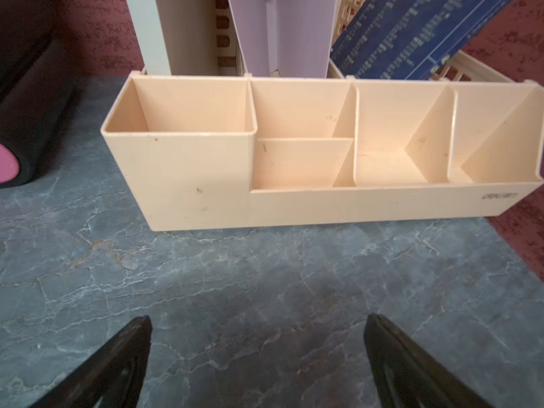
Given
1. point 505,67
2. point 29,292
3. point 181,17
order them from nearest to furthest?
1. point 29,292
2. point 181,17
3. point 505,67

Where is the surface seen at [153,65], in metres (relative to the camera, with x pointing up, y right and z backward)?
(0.091, -0.084, -0.153)

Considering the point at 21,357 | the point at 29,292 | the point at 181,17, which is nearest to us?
the point at 21,357

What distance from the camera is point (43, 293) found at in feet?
0.481

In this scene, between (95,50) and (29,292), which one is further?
(95,50)

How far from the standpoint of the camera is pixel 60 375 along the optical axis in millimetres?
123

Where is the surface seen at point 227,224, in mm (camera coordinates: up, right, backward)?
(-16, -37, -187)

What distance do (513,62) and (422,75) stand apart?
0.544ft

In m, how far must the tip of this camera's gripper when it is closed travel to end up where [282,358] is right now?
0.065

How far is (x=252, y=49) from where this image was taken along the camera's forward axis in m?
0.175

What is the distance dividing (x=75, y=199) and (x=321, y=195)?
0.218m

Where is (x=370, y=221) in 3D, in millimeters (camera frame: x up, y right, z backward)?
(-14, 87, -215)

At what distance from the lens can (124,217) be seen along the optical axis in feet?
0.629

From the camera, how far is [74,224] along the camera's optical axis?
181mm

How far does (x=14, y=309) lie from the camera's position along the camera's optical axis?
13.8cm

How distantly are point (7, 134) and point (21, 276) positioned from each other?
0.354 feet

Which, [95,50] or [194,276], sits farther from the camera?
[95,50]

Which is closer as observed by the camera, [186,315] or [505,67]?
[186,315]

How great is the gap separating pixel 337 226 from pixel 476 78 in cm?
20.7

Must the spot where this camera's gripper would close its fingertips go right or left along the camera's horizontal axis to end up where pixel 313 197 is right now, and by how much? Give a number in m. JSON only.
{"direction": "right", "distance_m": 0.038}

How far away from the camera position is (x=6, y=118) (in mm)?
172

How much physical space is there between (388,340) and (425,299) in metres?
0.125

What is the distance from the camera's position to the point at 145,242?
0.589 ft

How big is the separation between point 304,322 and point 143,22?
0.210 metres

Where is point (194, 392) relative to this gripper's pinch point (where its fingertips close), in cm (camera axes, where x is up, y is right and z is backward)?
(-5.1, -3.7, -3.3)

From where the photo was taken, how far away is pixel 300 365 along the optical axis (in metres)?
0.144

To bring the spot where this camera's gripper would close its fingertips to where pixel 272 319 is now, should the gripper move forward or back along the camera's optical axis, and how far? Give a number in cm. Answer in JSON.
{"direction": "forward", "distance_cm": 6.2}
